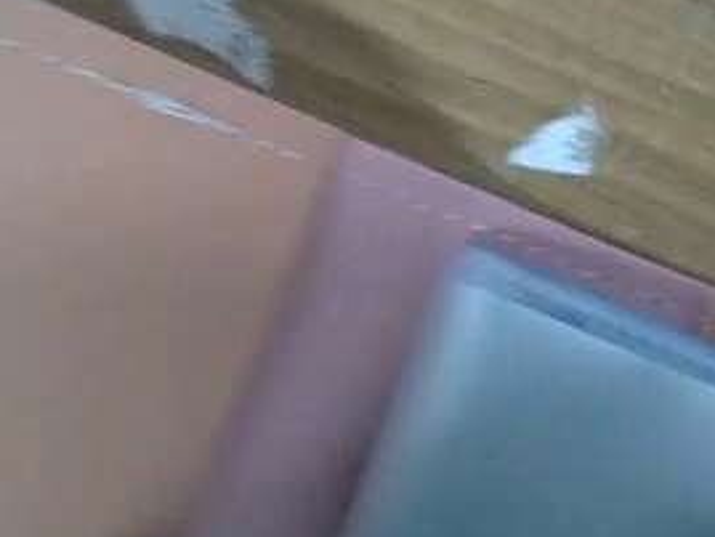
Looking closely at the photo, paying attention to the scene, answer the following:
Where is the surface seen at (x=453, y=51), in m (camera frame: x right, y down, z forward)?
(0.010, -0.022, 0.107)

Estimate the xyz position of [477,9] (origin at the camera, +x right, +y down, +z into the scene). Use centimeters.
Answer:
(1.2, -2.7, 10.6)

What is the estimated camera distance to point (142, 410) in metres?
0.113

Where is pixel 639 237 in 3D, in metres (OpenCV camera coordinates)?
(0.029, -0.003, 0.104)

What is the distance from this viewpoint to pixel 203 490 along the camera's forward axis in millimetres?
112

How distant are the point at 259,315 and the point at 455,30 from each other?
3.6 centimetres

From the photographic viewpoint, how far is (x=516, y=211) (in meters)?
0.106

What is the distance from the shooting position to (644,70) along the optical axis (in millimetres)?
104

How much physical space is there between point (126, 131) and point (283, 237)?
0.020 m

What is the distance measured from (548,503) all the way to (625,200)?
31mm

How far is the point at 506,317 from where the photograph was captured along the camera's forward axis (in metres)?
0.103

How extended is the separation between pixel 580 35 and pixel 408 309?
33mm

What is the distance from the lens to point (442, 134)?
0.107 metres

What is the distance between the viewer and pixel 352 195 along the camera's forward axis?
0.109 m

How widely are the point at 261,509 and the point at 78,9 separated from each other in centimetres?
5.6

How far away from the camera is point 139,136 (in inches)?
4.43

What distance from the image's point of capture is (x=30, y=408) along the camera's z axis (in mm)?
115
